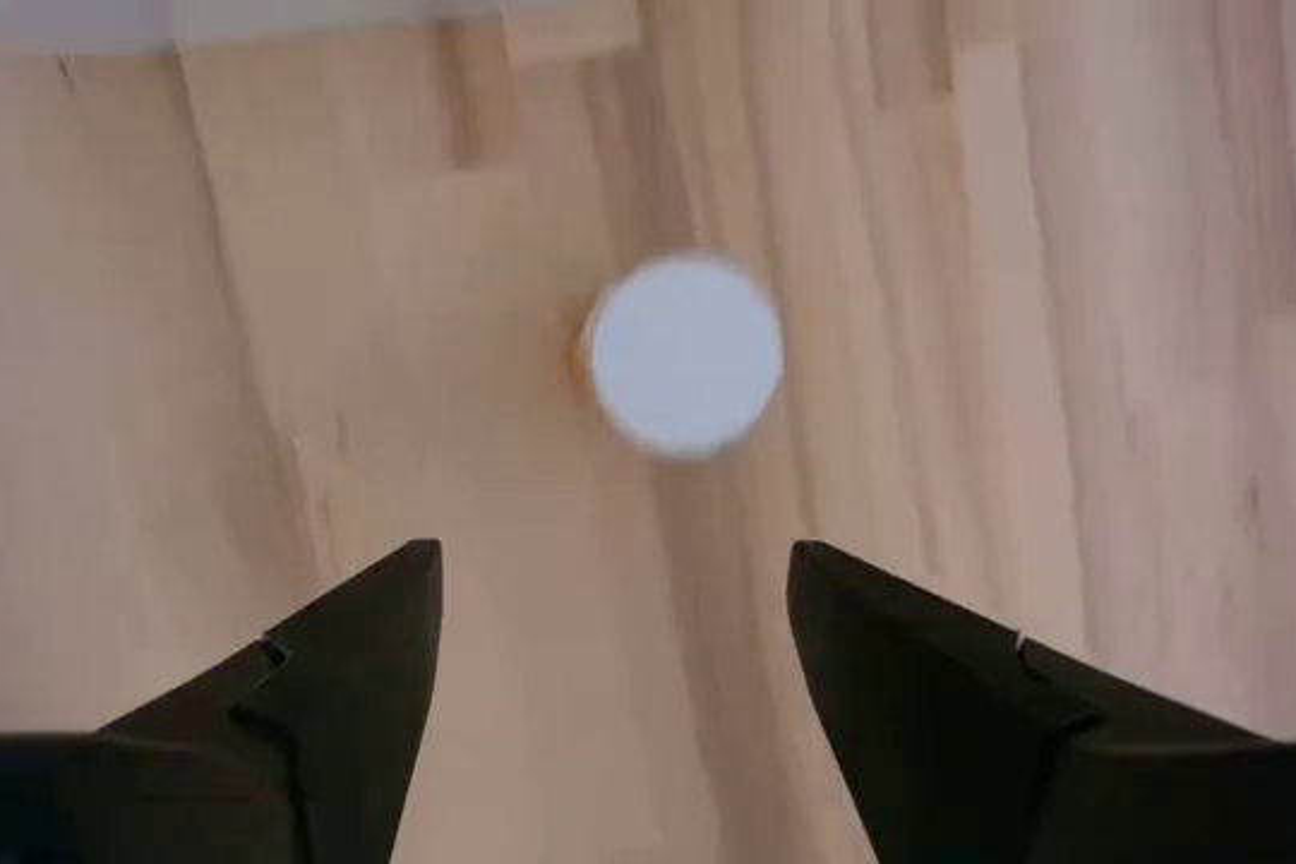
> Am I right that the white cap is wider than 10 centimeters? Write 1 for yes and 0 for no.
0
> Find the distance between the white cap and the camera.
18.3 centimeters
